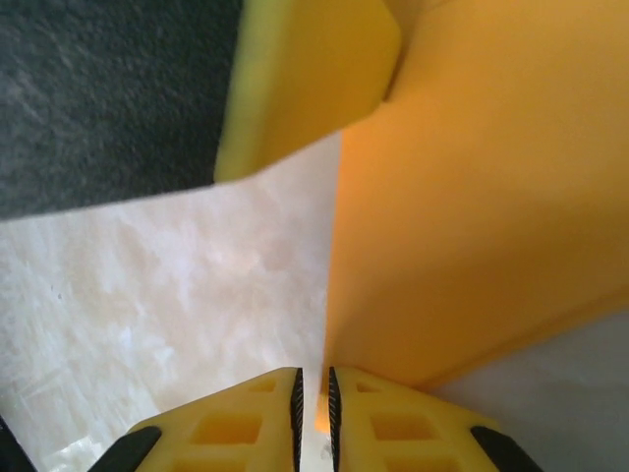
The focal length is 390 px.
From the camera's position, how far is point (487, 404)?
0.247 ft

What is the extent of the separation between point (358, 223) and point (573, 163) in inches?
1.62

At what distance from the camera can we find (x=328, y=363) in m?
0.097

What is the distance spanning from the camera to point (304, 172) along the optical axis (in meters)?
0.093

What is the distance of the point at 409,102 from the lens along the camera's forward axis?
7.4 cm

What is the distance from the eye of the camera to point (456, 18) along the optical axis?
0.067 m

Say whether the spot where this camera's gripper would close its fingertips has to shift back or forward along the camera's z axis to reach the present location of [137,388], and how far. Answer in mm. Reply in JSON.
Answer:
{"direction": "forward", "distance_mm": 75}

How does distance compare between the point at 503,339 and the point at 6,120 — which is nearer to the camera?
the point at 6,120

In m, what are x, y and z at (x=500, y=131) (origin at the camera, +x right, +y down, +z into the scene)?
(0.032, -0.019, 0.066)

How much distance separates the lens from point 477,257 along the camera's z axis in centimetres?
7.1

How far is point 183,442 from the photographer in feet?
0.198

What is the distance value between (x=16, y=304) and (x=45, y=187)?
27.7 cm

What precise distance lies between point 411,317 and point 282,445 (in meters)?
0.036

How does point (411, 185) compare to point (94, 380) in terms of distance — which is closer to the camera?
point (411, 185)

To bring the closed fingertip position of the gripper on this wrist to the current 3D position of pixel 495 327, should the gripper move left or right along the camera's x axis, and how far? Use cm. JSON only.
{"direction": "right", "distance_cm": 3.3}

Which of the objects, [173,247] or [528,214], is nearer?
[528,214]

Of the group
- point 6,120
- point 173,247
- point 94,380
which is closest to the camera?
point 6,120

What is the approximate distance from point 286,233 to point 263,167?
0.045 meters

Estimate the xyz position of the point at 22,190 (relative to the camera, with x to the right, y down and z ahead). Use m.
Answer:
(-0.036, -0.006, 0.048)

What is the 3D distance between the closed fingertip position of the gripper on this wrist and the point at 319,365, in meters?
0.008

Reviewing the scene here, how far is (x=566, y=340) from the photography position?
6.5 centimetres

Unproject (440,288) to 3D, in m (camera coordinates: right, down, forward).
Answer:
(0.025, 0.010, 0.076)

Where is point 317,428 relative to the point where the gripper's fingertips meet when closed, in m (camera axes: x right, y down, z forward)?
(0.000, 0.016, 0.011)

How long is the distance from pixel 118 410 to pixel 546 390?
188 mm

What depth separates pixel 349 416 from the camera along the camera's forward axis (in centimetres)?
6.8

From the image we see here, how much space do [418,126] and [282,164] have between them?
3.6 cm

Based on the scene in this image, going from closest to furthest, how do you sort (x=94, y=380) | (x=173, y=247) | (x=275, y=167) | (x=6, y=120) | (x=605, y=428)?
(x=6, y=120)
(x=605, y=428)
(x=275, y=167)
(x=173, y=247)
(x=94, y=380)
